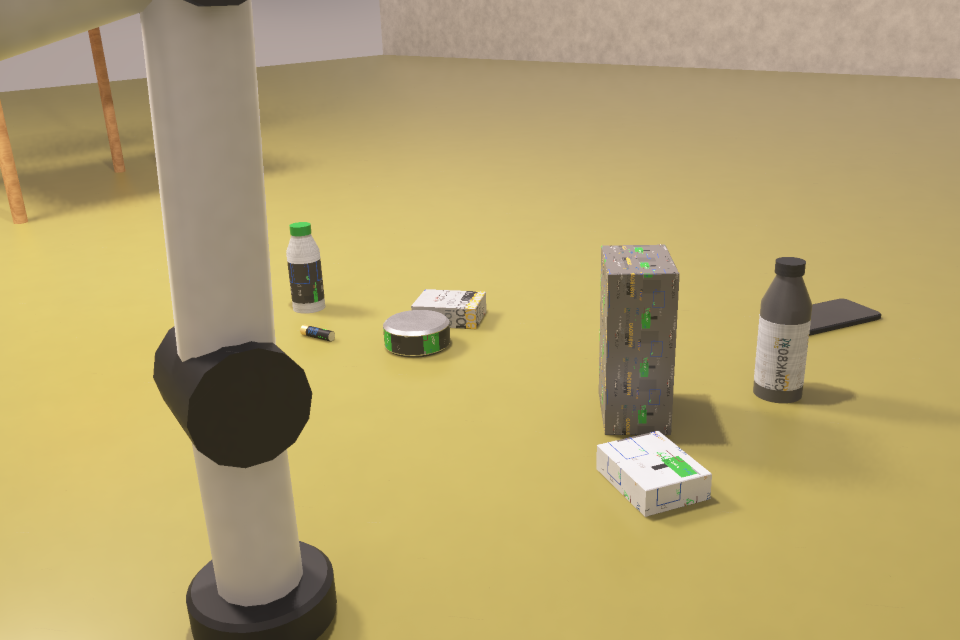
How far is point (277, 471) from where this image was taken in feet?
1.89

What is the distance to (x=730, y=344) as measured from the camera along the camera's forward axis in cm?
108.1

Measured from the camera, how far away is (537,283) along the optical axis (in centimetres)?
132.7

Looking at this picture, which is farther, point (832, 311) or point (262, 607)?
point (832, 311)

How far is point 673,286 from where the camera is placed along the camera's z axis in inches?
31.97

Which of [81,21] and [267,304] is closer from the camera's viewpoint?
[81,21]

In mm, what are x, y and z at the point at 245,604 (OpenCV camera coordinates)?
(-162, 197, 594)

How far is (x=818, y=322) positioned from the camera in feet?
3.67

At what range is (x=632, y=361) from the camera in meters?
0.84

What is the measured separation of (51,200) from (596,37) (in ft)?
11.78

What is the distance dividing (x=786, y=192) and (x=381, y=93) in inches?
95.88

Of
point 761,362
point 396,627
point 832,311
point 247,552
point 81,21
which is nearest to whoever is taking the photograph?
point 81,21

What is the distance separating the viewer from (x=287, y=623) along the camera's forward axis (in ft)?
1.92

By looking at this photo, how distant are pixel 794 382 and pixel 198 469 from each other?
631 millimetres

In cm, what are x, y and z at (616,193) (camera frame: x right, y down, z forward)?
(29.9, -27.7, 187.7)

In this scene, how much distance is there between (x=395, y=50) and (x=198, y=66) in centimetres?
595.3

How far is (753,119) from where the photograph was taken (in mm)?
2793
